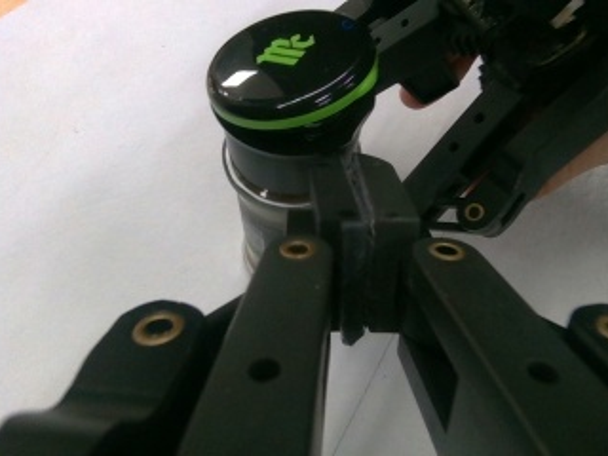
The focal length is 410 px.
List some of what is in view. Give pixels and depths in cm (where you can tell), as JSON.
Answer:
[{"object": "small glass jar", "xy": [265, 215]}, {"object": "black cap", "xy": [293, 61], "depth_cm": 9.9}]

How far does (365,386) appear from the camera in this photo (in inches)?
6.61

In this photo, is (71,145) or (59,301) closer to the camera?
(59,301)

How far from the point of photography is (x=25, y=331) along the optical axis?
176mm

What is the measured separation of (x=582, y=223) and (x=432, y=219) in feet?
0.434

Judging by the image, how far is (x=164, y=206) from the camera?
205 millimetres

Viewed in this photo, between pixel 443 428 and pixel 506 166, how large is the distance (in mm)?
69

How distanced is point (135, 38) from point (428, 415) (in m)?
0.268

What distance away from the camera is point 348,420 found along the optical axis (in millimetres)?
162

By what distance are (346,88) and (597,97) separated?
6.0 centimetres

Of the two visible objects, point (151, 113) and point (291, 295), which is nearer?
point (291, 295)

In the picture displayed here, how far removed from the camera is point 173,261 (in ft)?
0.630

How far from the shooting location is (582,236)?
0.203 meters

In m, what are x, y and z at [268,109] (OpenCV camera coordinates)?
(-0.008, -0.027, 0.093)

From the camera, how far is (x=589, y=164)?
12.7 cm

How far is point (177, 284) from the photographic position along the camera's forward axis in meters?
0.187

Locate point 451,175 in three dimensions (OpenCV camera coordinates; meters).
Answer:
(0.042, -0.015, 0.116)

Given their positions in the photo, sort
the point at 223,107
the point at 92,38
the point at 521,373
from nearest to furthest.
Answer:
1. the point at 521,373
2. the point at 223,107
3. the point at 92,38
